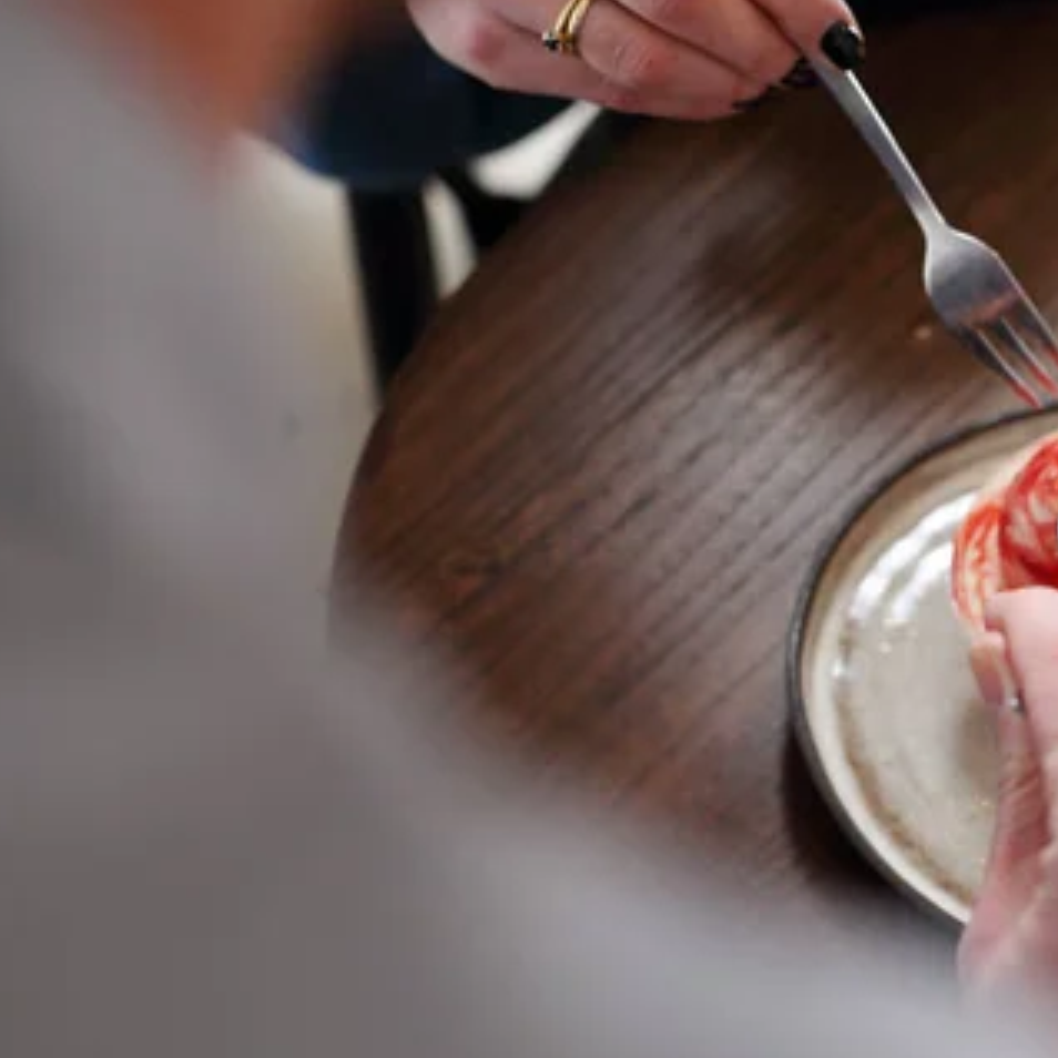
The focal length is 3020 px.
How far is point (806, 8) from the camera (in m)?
0.884
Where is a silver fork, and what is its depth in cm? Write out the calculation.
Pixel: (963, 271)
Endpoints: (820, 61), (1053, 397)
Apparent span = √((1053 − 820)² + (397 − 61)²) = 409 px
True span ≈ 11.9 cm
Depth = focal length × true span / apparent span = 3020 × 11.9 / 409 = 87.9 cm
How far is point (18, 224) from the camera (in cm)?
49.5
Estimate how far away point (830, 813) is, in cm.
79.8
